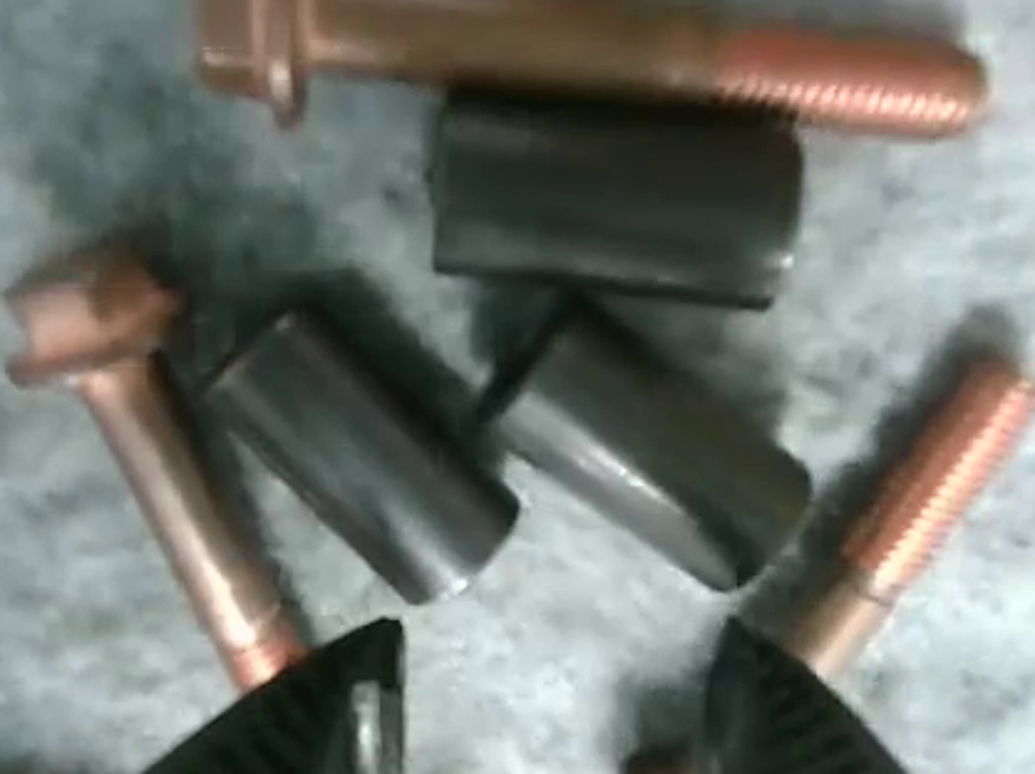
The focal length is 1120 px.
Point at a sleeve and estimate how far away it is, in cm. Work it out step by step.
Pixel: (361, 452)
Edges: (246, 344), (482, 568)
Span in pixels = √((482 - 246)² + (568 - 344)²) = 325 px
Actual span ≈ 3.4 cm
Distance = focal length × actual span / span in pixels = 1120 × 3.4 / 325 = 11.7 cm
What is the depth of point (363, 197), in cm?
11.9
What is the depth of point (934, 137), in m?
0.110
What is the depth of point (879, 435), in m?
0.129
